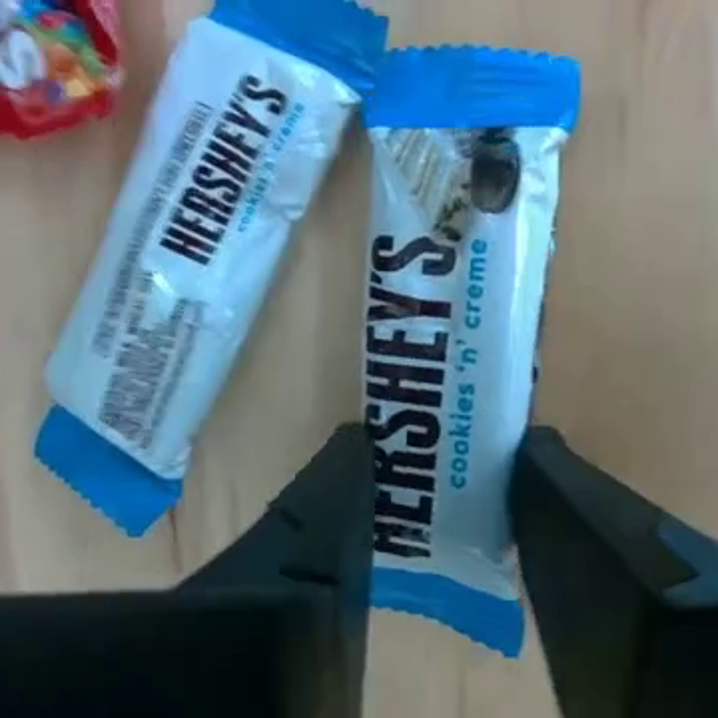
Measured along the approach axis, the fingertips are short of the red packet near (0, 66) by 2.0cm.
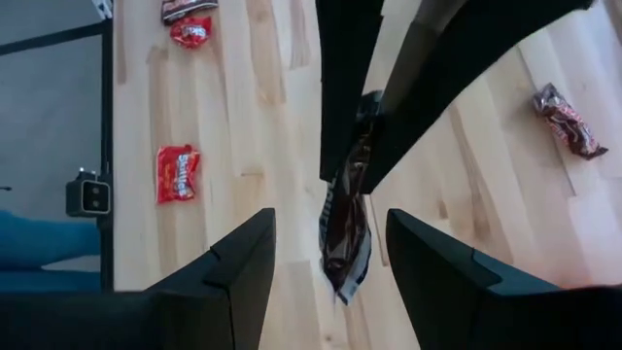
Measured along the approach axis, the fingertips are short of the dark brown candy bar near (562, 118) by 26.2cm.
